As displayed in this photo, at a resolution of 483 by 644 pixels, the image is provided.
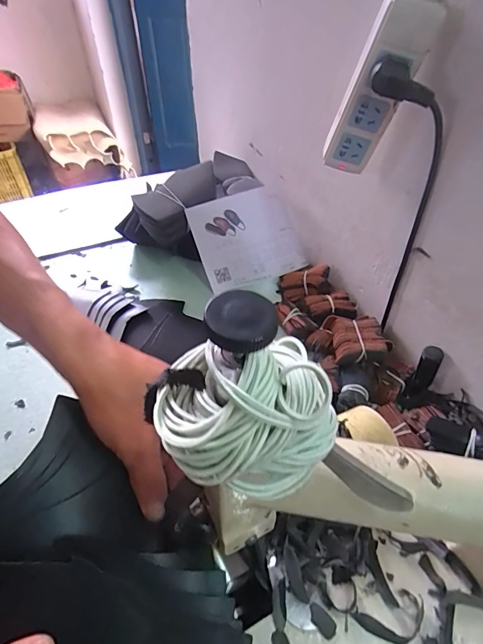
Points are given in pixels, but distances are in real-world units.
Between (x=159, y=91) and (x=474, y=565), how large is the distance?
2.11 metres

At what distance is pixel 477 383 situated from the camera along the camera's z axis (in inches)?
17.41

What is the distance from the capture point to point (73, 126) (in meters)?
2.02

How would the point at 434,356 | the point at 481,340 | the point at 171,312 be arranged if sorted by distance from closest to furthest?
the point at 481,340 → the point at 434,356 → the point at 171,312

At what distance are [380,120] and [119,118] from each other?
1.88 metres

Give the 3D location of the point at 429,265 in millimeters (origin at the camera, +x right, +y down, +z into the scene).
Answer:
(221, -66, 454)

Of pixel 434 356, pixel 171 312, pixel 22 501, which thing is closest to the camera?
pixel 22 501

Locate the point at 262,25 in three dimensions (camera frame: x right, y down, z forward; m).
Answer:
(0.033, -0.459, 0.600)

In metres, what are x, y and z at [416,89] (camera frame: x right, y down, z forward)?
(0.164, -0.217, 0.362)

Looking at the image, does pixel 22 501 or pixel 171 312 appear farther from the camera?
pixel 171 312

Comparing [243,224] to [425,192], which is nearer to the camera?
[425,192]

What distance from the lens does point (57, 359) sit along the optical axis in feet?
0.85

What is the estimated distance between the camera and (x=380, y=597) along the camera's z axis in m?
0.25

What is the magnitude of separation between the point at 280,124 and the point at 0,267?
0.55m

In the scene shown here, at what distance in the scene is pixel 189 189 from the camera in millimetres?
628

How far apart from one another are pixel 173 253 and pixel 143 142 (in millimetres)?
1620

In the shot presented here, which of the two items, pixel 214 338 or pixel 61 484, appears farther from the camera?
pixel 61 484

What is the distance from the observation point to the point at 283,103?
64.5 cm

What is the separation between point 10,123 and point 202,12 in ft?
5.12

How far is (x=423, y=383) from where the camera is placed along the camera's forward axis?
491mm

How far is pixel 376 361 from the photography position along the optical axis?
525 millimetres

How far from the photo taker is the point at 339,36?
0.47 m

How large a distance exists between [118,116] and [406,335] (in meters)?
1.94
